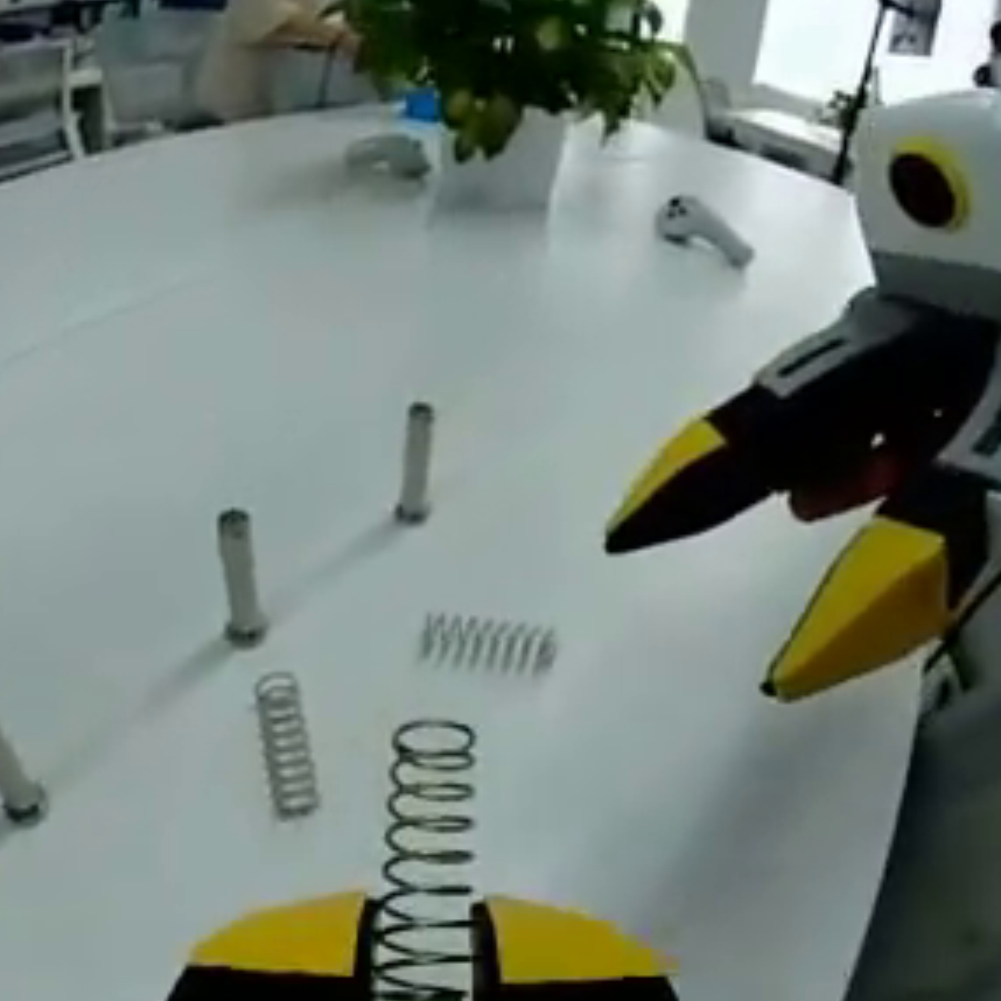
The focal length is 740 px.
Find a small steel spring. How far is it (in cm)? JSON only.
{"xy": [460, 642], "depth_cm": 29.2}
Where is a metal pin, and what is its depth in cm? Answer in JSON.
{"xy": [22, 792], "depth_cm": 20.3}
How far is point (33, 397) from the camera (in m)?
0.404
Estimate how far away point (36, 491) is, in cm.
33.9
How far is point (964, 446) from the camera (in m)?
0.144
